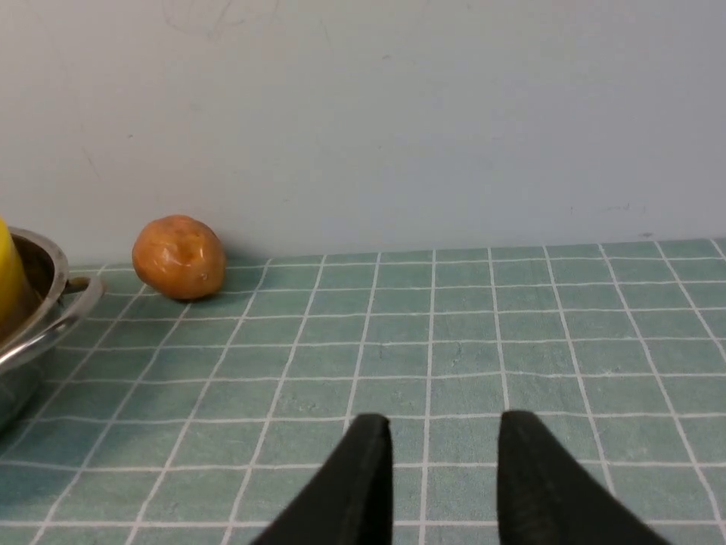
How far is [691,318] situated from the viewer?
1.534 ft

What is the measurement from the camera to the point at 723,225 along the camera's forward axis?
1.853ft

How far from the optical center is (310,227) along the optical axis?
0.602 metres

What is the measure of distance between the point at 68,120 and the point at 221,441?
31.6 cm

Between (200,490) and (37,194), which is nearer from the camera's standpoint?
(200,490)

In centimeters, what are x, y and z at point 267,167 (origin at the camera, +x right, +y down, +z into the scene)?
(-7.9, -8.7, 57.9)

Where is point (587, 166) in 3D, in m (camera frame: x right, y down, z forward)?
(0.184, -0.087, 0.552)

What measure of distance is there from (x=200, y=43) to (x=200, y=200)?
0.129 metres

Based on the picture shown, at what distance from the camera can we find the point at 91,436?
1.383ft

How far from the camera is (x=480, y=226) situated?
587mm

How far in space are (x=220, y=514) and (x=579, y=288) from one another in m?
0.311

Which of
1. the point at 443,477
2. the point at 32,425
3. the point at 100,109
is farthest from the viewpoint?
the point at 100,109

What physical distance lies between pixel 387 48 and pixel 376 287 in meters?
0.183

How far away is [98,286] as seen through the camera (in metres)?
0.418

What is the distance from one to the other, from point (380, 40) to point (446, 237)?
17.2 cm

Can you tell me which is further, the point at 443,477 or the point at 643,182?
the point at 643,182

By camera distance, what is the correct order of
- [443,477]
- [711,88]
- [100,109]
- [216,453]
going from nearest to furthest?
[443,477] → [216,453] → [711,88] → [100,109]

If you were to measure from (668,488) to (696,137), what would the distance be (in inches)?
12.28

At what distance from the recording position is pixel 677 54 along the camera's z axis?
19.66 inches

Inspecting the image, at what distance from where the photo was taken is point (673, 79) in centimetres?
50.9

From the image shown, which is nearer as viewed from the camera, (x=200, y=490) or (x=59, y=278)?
(x=200, y=490)

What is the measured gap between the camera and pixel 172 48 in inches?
21.17

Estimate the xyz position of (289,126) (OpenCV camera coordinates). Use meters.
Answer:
(-0.058, -0.117, 0.559)
